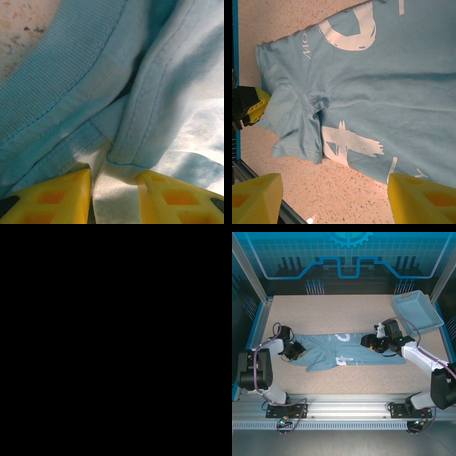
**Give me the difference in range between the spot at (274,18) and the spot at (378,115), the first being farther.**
That's about 170 millimeters.

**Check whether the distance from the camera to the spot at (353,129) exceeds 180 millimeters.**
yes

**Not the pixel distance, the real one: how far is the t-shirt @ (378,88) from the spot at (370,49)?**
49 millimeters

